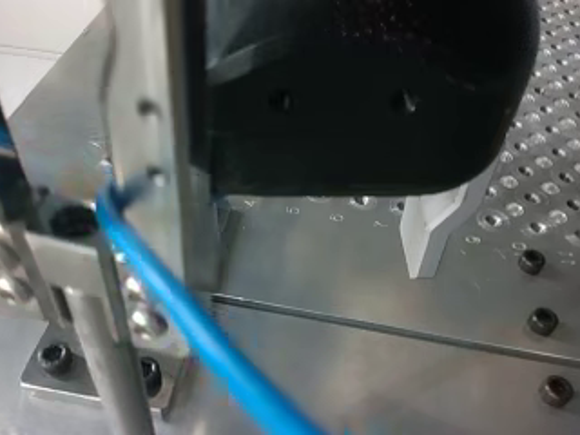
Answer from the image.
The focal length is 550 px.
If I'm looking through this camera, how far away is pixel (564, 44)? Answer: 38.6 cm
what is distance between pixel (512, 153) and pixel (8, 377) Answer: 25.5 cm
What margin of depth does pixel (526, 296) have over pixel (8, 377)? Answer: 4.4 cm
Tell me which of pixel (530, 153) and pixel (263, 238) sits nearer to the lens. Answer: Pixel (263, 238)
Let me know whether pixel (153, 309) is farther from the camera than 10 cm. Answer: No
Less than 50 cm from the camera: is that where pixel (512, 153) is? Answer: Yes
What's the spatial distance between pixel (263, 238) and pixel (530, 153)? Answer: 15.5 cm
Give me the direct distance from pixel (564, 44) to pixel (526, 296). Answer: 23.6 cm
